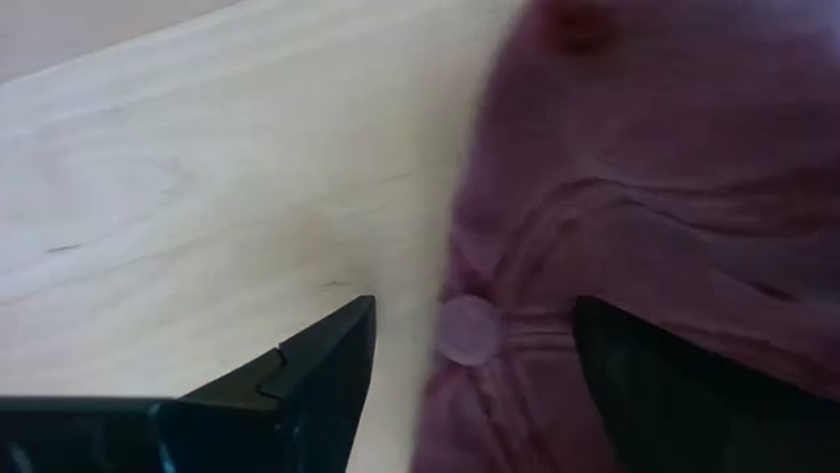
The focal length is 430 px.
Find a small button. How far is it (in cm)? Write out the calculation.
Location: (467, 327)
Opposite edges: (437, 330), (499, 330)
Apparent size = 499 - 437 = 62 px
Physical size ≈ 1.5 cm
Depth = focal length · physical size / apparent size = 430 · 1.5 / 62 = 10.4 cm
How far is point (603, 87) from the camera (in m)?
0.089
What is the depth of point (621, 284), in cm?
9.8
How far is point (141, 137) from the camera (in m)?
0.097
